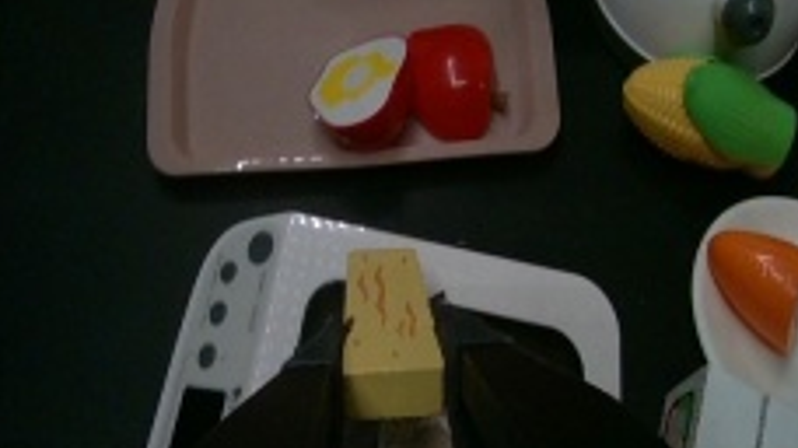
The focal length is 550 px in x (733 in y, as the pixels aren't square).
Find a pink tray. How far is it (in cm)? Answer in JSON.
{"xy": [264, 12], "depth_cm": 33.1}
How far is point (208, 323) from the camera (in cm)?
23.9
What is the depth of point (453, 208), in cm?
28.5
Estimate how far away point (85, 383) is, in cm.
25.2
